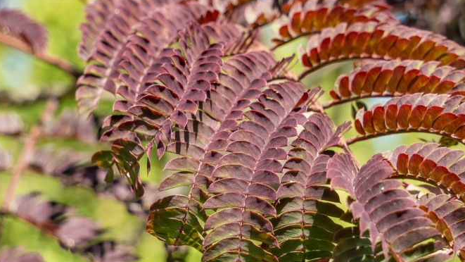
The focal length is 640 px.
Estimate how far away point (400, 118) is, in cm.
29.2
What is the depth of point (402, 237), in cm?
24.5
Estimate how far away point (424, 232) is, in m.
0.24
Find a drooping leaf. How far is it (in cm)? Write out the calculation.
Location: (205, 148)
Edges: (162, 239), (251, 52)
Span in pixels = √((251 − 162)² + (239 − 52)²) = 207 px
Actual span ≈ 9.1 cm
Depth = focal length × actual span / span in pixels = 640 × 9.1 / 207 = 28.1 cm
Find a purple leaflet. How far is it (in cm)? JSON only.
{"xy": [249, 197], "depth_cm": 26.5}
